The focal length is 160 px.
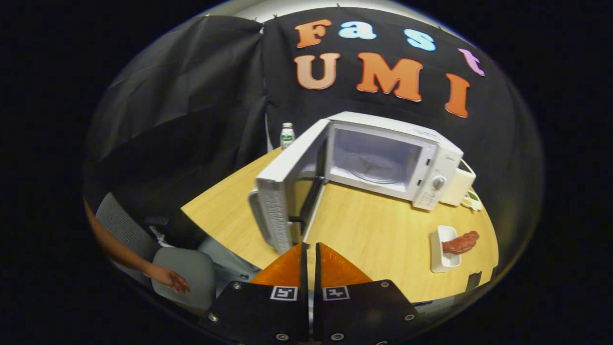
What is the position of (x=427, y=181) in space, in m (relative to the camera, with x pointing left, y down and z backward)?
(-0.331, 0.024, -0.343)

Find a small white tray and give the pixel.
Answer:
(443, 258)

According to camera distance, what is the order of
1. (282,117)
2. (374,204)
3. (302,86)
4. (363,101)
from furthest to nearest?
(282,117)
(302,86)
(363,101)
(374,204)

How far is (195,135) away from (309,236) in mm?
856

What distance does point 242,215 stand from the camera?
0.426 metres

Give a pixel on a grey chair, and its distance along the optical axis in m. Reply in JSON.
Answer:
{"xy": [199, 272], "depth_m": 0.487}

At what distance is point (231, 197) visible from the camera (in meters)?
0.505

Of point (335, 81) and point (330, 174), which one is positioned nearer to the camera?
point (330, 174)

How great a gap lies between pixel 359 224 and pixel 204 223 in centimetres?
45.0

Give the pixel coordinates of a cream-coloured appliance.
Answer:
[460,185]

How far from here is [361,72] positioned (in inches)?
25.20

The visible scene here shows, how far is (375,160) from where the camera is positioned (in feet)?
2.002

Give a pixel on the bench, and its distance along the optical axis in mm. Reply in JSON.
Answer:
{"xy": [378, 231], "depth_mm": 355}

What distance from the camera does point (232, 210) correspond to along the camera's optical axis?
0.443 metres

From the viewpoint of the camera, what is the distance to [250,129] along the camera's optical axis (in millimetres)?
1027

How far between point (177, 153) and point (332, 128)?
824mm

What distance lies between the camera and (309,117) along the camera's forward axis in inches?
37.76

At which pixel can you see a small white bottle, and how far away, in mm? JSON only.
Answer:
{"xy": [287, 135], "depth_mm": 661}

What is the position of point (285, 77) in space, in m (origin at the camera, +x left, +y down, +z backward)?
(0.138, -0.718, -0.863)

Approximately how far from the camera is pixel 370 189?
1.613 feet

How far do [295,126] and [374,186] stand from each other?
757 millimetres

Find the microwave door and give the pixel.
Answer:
[280,197]

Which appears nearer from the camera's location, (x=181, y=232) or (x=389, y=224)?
(x=389, y=224)
